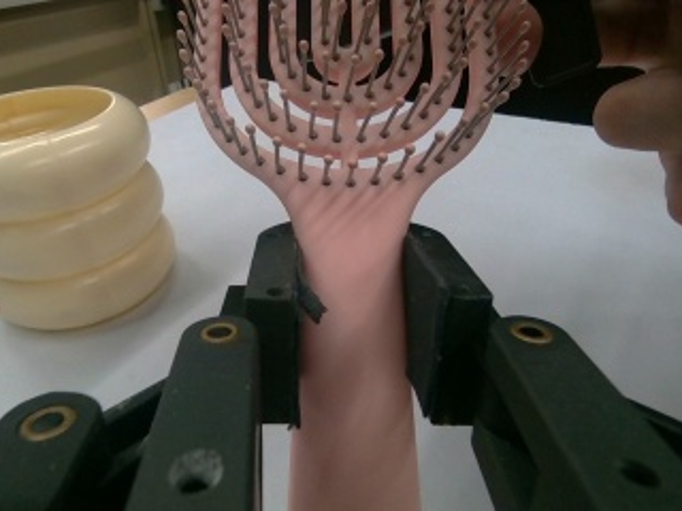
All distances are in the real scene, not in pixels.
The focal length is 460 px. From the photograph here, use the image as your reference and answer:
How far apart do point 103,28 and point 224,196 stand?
1487 millimetres

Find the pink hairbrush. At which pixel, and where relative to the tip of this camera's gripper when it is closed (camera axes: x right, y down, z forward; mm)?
(350, 137), offset (2, -30, -20)

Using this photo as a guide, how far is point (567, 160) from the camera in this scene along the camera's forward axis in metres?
0.37

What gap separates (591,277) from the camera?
0.26 meters

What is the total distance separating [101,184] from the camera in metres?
0.19

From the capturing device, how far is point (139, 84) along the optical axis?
5.285 feet

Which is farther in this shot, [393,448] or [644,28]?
[644,28]

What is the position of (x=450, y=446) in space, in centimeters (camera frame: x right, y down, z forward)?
(4.1, 7.3, 18.0)

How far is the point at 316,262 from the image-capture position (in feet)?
0.32

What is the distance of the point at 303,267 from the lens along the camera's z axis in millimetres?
98

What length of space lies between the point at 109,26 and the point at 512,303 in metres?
1.68

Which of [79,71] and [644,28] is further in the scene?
[79,71]

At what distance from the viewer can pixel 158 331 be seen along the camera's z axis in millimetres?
225

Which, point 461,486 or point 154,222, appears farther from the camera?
point 154,222

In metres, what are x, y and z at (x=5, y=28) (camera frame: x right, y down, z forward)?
(-0.948, -0.643, 1.211)

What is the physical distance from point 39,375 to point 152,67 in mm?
1709

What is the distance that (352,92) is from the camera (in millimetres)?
92

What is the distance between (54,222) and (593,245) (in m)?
0.29
